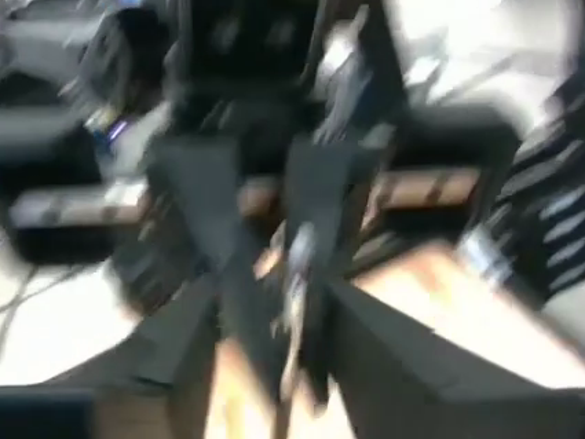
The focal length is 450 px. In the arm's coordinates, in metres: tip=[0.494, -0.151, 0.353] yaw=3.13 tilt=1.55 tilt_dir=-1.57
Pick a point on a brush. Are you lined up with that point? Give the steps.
Brush: pixel (295, 274)
Where the gripper would land if lowered straight down: (289, 338)
Error right in the picture ≈ 0.006 m
Error up in the picture ≈ 0.018 m
Picture right, in the arm's axes = (cos(yaw), sin(yaw)) = (cos(3.13), sin(3.13)) = (-1.000, 0.012)
Picture up, in the arm's axes = (-sin(yaw), cos(yaw)) = (-0.012, -1.000)
Move = error right × picture right + error up × picture up = 0.006 × (-1.000, 0.012) + 0.018 × (-0.012, -1.000) = (-0.006, -0.018) m
Goal = tip + move = (0.494, -0.151) + (-0.006, -0.018) = (0.488, -0.169) m
Length of the move = √((-0.006)² + (-0.018)²) = 0.019 m
Lined up (within 0.02 m)? 0.019 < 0.02, so yes
